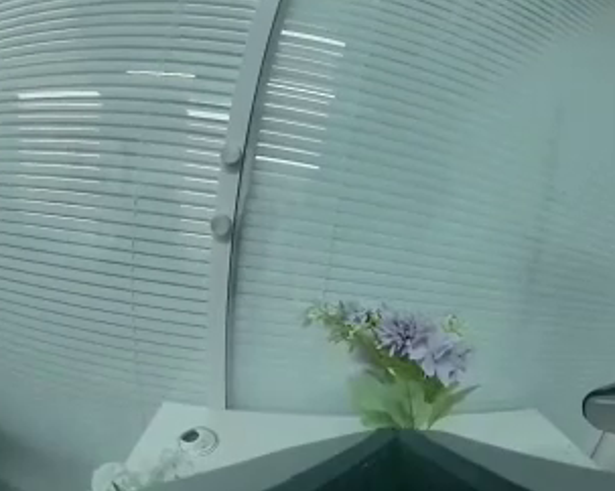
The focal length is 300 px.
Question: How far back from the lens is the purple flowers seen at (404, 349)?
Answer: 0.256 metres

Question: From where this photo was taken, how far away is point (486, 203)?
Answer: 0.495 metres

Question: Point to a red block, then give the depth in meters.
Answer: not in the image

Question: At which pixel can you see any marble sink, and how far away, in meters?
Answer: marble sink not visible

